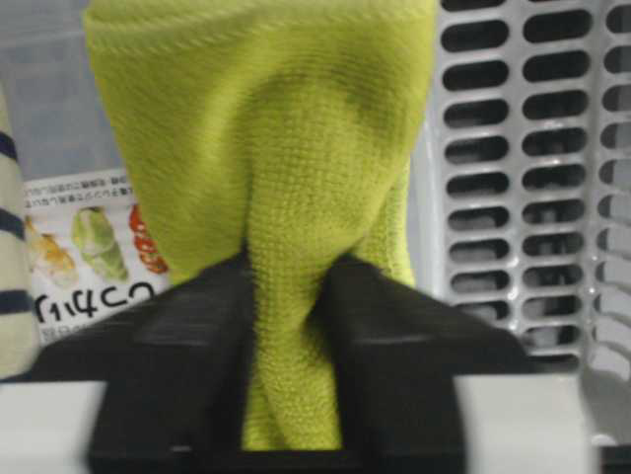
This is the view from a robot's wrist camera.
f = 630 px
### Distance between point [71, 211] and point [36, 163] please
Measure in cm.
The segment joining point [71, 211] and point [36, 163] has a length of 1.7 cm.

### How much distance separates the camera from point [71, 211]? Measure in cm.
The camera sees point [71, 211] at a depth of 18.4 cm.

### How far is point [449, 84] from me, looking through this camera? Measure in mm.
Point [449, 84] is at a depth of 229 mm.

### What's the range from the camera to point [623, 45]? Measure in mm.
Relative to the camera, point [623, 45] sits at a depth of 218 mm.

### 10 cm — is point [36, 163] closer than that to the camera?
No.

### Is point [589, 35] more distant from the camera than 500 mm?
No.

